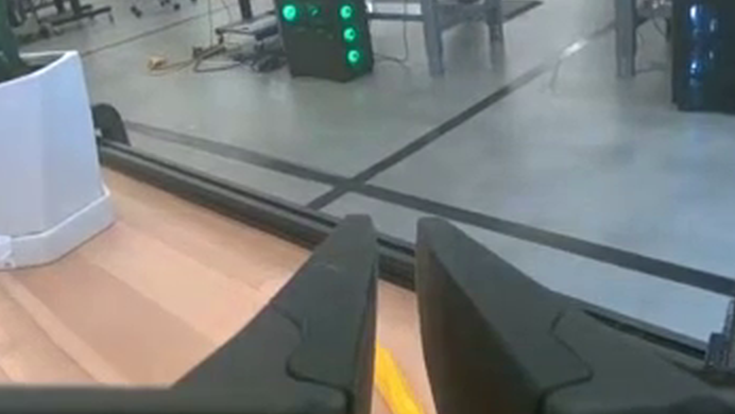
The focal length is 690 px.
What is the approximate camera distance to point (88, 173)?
0.545 metres

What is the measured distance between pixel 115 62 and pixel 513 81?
265.2cm

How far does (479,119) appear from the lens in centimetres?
291.1

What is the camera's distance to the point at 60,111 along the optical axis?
50.9 centimetres

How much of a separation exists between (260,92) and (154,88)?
802 mm

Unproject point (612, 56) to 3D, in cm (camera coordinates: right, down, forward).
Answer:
(117.6, -73.0, 332.2)

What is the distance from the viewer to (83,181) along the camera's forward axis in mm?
543

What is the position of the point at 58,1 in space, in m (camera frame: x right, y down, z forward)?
(-1.980, -1.317, 4.186)

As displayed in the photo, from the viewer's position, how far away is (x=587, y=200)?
2211 millimetres

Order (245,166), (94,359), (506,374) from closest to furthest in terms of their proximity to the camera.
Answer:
(506,374), (94,359), (245,166)

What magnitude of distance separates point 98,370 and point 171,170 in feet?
0.883

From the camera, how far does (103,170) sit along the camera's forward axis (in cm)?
69.2

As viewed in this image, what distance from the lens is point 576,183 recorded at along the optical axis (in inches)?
91.11

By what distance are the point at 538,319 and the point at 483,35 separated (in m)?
3.977

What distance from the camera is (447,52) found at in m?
3.737

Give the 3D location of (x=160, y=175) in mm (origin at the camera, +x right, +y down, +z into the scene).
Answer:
(-193, -30, 629)

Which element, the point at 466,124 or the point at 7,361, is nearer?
the point at 7,361

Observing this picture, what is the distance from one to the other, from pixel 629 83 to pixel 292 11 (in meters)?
1.669

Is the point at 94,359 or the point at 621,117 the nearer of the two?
the point at 94,359

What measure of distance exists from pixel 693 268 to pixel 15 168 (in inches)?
68.61

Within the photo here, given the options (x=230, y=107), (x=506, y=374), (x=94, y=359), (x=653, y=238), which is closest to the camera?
(x=506, y=374)

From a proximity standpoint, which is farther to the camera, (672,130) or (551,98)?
(551,98)

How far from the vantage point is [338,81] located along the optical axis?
11.814 feet
